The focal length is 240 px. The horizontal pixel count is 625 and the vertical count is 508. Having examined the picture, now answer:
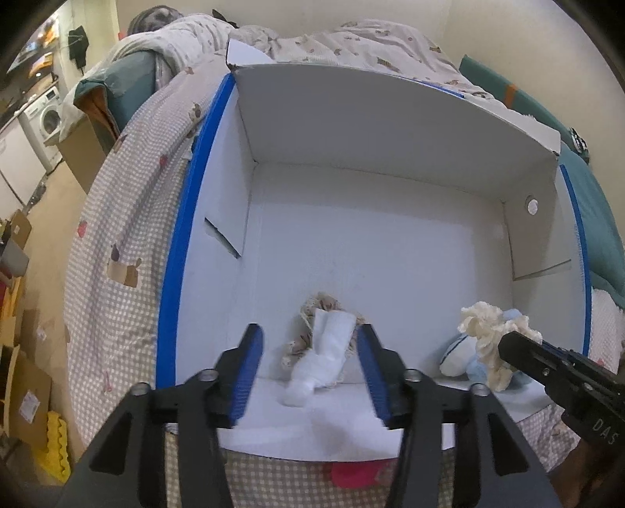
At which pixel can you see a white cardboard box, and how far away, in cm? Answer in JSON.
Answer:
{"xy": [391, 129], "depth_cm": 17.8}

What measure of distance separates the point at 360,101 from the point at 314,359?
0.664ft

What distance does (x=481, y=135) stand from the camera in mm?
155

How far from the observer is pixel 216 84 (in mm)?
392

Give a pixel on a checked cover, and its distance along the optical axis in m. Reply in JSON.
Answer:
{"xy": [117, 250], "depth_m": 0.220}

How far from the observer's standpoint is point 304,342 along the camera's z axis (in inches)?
7.72

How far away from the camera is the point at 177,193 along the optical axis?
0.889 feet

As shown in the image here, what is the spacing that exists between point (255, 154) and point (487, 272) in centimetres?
29.1

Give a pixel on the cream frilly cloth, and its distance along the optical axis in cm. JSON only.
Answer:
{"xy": [488, 336], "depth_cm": 11.0}

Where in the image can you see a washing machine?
[47,113]

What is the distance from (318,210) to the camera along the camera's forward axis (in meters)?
0.232

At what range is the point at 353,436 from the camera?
0.336 feet

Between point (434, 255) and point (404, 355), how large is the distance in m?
0.106

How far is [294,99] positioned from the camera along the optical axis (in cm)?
15.6

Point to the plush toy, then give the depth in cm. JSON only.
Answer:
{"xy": [461, 352], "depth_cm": 17.4}

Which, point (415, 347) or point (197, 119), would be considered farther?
point (197, 119)

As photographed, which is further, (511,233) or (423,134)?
(511,233)

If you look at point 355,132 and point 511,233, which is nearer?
point 355,132

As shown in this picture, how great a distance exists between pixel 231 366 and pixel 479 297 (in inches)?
10.10

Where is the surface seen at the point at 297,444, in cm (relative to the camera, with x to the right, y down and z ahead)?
(-0.6, 8.6, 9.3)

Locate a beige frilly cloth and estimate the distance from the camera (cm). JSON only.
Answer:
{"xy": [320, 305], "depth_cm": 20.4}

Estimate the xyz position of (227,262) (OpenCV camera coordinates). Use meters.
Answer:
(-0.065, -0.003, 0.182)

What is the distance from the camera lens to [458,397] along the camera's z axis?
6.2cm
